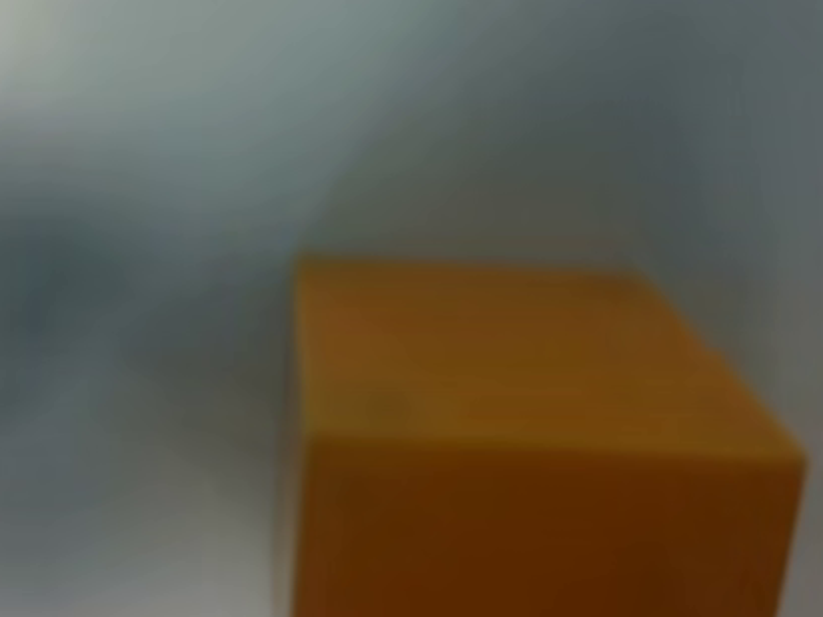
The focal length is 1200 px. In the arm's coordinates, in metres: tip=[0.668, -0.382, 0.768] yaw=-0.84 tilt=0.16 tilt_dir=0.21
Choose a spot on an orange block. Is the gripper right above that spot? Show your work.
Orange block: pixel (530, 468)
Spot straight below the gripper: (372, 504)
Gap right in the picture: about 0.008 m
Gap up in the picture: about 0.017 m
Picture right, in the arm's axes = (cos(yaw), sin(yaw)) = (cos(-0.84), sin(-0.84)) = (0.667, -0.745)
Picture up, in the arm's axes = (-sin(yaw), cos(yaw)) = (0.745, 0.667)
Move = gap right * picture right + gap up * picture up = 0.008 * (0.667, -0.745) + 0.017 * (0.745, 0.667) = (0.018, 0.005) m
Target = tip + move = (0.668, -0.382) + (0.018, 0.005) = (0.686, -0.377) m
Length of the move = sqrt(0.018^2 + 0.005^2) = 0.019 m
Lined up (within 0.02 m)? 0.019 < 0.02, so yes
